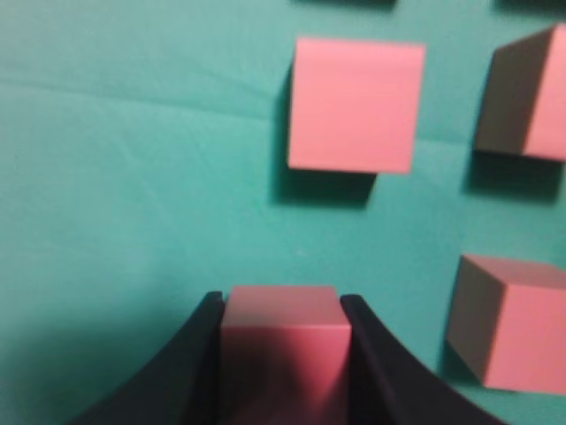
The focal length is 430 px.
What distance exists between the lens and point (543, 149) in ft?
0.348

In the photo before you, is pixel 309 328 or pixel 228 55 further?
pixel 228 55

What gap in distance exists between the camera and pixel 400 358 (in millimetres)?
85

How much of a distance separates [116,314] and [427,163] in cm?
11.4

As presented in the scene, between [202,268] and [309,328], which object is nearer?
[309,328]

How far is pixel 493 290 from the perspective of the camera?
0.122 metres

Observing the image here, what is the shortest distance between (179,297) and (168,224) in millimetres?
26

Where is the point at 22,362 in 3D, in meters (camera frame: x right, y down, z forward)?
(-0.091, 0.058, 0.152)

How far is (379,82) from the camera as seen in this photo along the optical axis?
0.333ft

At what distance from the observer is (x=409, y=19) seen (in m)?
0.127

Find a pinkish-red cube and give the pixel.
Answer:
(283, 341)

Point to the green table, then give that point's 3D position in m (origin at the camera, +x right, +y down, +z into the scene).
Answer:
[133, 177], at (-0.047, -0.006, 0.137)

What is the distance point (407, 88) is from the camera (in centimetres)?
10.2

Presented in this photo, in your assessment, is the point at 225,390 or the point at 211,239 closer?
the point at 225,390

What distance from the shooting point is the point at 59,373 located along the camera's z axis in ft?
0.498

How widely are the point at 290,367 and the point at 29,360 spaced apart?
0.340ft

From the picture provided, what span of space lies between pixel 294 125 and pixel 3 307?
120 millimetres

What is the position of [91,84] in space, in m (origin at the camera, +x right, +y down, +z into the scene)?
(-0.058, -0.033, 0.130)

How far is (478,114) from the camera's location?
0.133 metres
